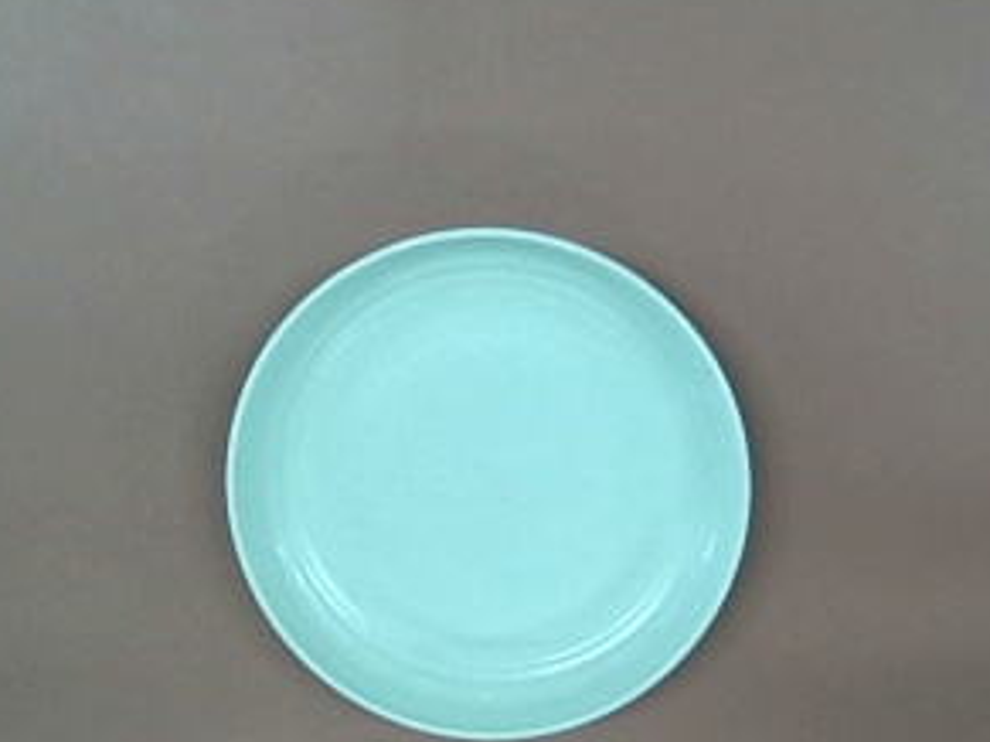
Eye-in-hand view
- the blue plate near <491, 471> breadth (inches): 7.8
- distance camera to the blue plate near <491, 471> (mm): 521
